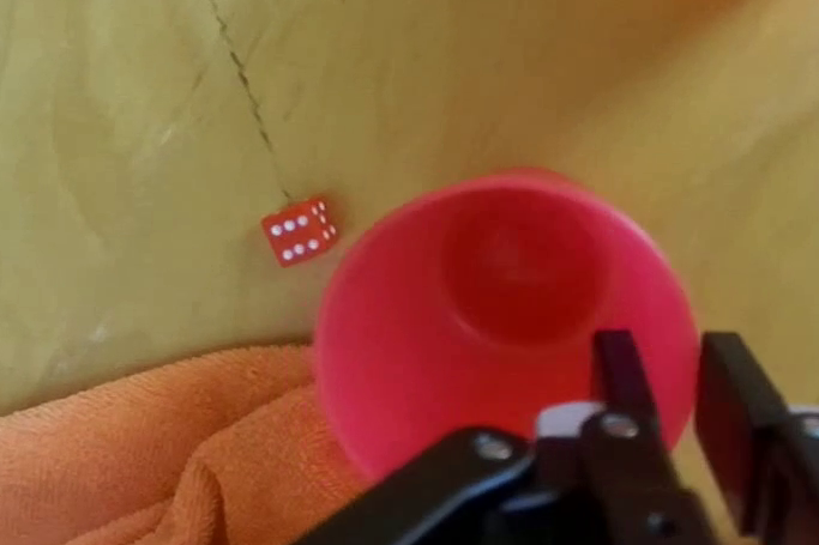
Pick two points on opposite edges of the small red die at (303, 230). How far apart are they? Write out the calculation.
Real size ≈ 1.8 cm
Edge pixels: (270, 246), (331, 218)
Size in the image = sqrt((331 - 270)^2 + (246 - 218)^2) = 67 px
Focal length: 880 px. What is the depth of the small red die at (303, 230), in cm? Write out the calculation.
Distance = focal length * real size / size in the image = 880 * 1.8 / 67 = 23.6 cm
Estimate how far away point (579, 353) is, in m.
0.241
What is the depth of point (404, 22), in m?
0.240
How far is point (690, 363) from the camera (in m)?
0.174
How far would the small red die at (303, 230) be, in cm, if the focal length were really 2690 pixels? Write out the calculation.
Distance = focal length * real size / size in the image = 2690 * 1.8 / 67 = 72.3 cm
